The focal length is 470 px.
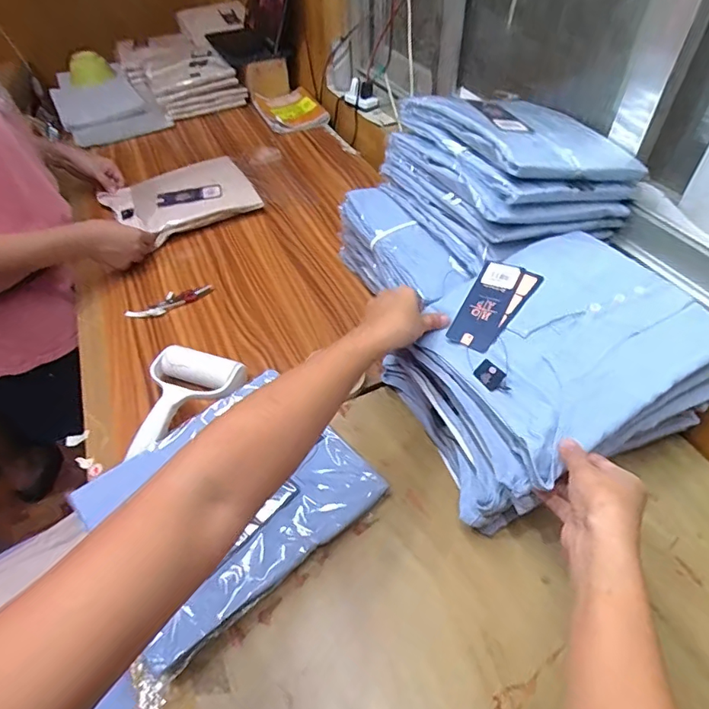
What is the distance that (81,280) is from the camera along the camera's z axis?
2.575ft

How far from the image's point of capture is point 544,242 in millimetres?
543

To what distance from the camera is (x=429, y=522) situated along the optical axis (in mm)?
495

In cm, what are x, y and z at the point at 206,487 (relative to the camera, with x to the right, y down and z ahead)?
(-9.3, 8.4, 30.1)

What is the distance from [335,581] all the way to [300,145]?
3.105 feet

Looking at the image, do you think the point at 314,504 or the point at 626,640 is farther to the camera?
the point at 314,504

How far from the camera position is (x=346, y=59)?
106.6 cm

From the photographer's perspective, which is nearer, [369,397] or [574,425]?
[574,425]

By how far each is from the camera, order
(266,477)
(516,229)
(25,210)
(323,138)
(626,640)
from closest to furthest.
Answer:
(626,640), (266,477), (516,229), (25,210), (323,138)

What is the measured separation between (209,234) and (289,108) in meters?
0.54

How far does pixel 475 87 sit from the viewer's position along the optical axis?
2.633 ft

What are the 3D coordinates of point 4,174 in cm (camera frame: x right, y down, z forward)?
(-47.2, -24.4, 62.2)

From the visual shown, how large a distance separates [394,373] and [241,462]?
0.977 feet

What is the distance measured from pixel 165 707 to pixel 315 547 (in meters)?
0.17

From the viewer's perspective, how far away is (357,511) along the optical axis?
48.3 centimetres

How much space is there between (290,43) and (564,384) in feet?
3.77

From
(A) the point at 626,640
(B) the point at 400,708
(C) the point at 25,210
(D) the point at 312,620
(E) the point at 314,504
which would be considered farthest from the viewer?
(C) the point at 25,210

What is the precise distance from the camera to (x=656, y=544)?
48.4cm

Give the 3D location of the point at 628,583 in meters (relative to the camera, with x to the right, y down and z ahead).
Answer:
(0.161, 0.135, 0.288)

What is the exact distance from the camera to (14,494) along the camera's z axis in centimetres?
135.5

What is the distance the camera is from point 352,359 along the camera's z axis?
391 mm

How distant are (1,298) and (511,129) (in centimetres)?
75.0

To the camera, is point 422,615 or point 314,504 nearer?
point 422,615
